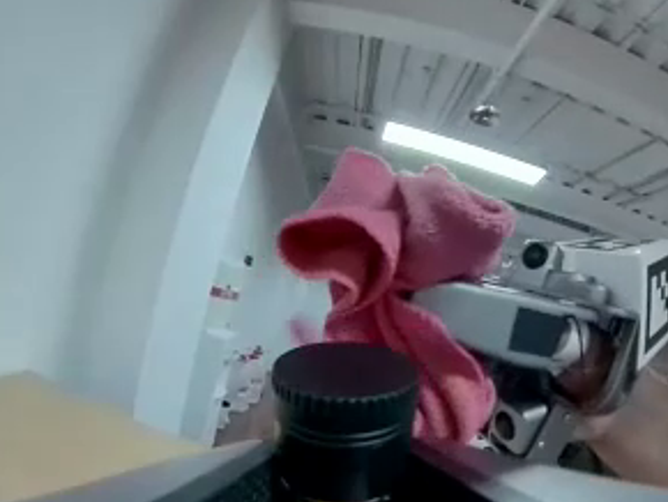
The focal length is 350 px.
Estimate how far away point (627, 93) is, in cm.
145.0
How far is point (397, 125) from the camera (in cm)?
215.0
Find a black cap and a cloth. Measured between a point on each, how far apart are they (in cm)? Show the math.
Black cap: at (346, 397), depth ≈ 7.9 cm
Cloth: at (381, 208), depth ≈ 14.4 cm
Difference in the image plane ≈ 5.8 cm
Depth difference = 14.4 − 7.9 = 6.5 cm
Straight-line distance = √(difference in the image plane² + depth difference²) = √(5.8² + 6.5²) = 8.7 cm
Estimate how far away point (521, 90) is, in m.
2.197
